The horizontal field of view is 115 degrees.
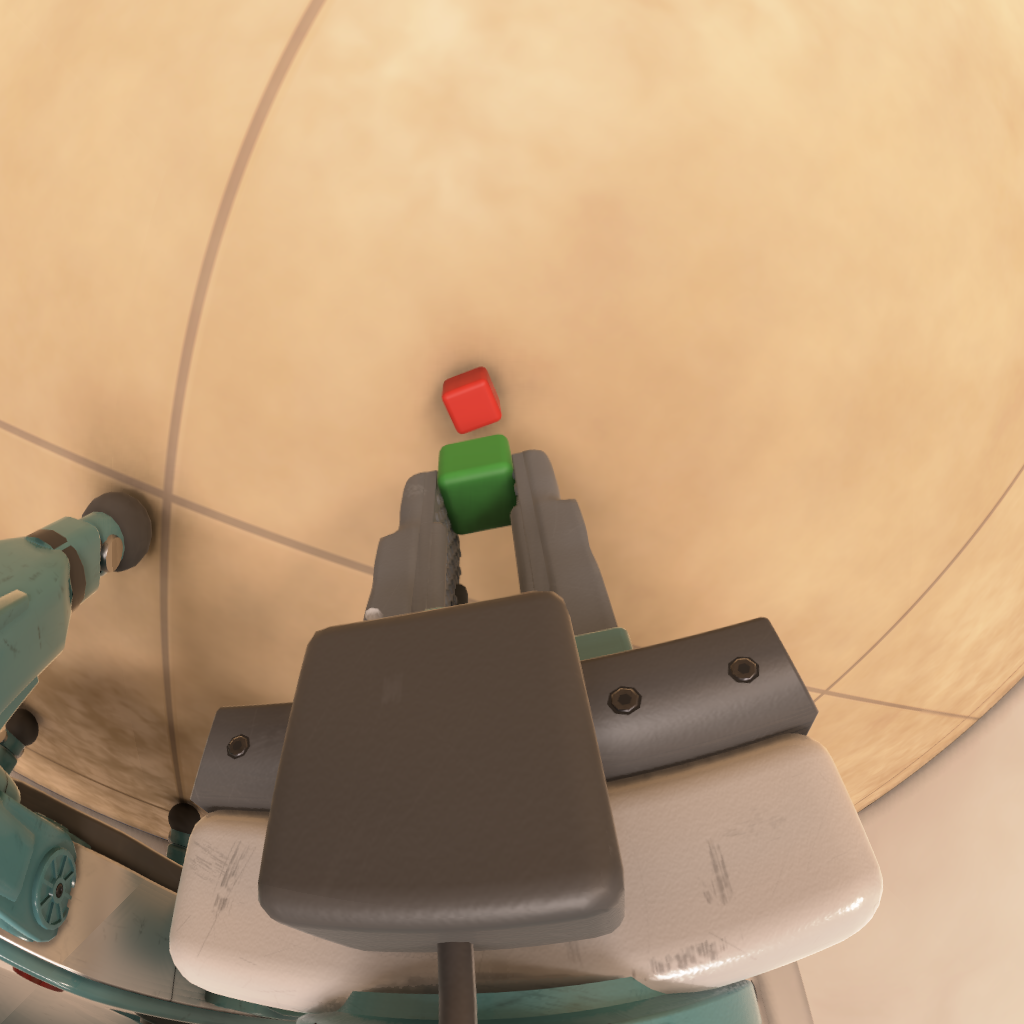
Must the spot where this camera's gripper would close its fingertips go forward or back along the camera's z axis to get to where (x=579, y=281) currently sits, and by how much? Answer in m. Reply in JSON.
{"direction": "forward", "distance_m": 0.053}

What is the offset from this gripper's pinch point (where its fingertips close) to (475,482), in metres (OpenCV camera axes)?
(-0.001, -0.004, -0.017)

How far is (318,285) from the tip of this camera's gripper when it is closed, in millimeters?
132

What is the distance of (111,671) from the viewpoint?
34.4 centimetres

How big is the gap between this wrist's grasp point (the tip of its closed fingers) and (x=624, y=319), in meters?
0.124

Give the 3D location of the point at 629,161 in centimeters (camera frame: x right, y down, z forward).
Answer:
(5.1, -15.1, 18.0)

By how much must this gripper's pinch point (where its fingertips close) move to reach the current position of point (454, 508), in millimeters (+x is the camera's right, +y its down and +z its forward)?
(-8, 3, -12)

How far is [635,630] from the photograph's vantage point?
0.347 meters

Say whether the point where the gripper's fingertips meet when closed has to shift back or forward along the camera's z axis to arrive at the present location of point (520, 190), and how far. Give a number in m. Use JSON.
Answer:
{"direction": "forward", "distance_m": 0.028}

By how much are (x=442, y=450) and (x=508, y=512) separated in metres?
0.028

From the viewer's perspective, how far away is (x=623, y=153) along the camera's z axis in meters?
0.178

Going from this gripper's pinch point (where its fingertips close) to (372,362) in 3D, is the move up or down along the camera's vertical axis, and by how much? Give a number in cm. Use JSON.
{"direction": "up", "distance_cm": 6.6}

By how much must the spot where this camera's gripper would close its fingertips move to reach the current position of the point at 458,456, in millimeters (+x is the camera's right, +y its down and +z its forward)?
(-7, -12, -10)

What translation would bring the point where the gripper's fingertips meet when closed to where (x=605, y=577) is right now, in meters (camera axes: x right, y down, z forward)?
(0.067, 0.045, 0.156)

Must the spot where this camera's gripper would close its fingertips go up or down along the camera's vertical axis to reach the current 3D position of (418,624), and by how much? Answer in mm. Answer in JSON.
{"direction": "down", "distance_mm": 16}

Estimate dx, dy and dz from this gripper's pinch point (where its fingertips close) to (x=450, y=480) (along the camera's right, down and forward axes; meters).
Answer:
(-0.008, -0.005, -0.017)

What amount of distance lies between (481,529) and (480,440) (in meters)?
0.027

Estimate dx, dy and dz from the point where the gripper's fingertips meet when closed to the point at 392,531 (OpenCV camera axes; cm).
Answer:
(-5.8, 1.5, 12.3)

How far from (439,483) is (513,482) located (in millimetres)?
21

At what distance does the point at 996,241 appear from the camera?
0.620 ft
